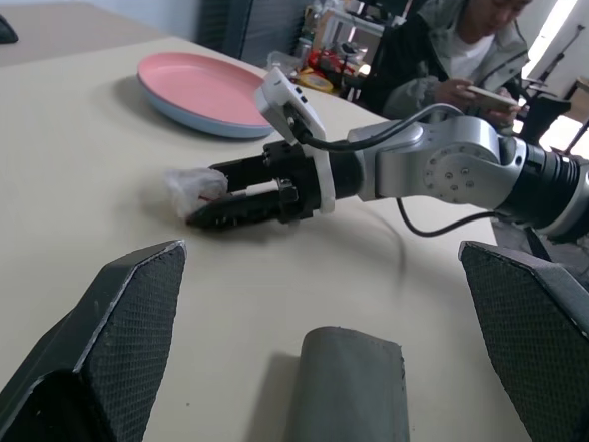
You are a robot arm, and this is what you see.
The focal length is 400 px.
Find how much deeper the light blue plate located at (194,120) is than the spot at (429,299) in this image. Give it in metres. 0.096 m
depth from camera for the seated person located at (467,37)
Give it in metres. 1.083 m
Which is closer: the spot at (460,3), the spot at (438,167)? the spot at (438,167)
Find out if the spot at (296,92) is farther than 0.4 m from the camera no
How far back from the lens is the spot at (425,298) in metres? 0.325 m
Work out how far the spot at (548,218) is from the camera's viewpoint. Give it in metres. 0.308 m
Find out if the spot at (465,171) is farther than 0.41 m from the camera no
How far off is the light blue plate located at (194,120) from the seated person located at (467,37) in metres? 0.965 m
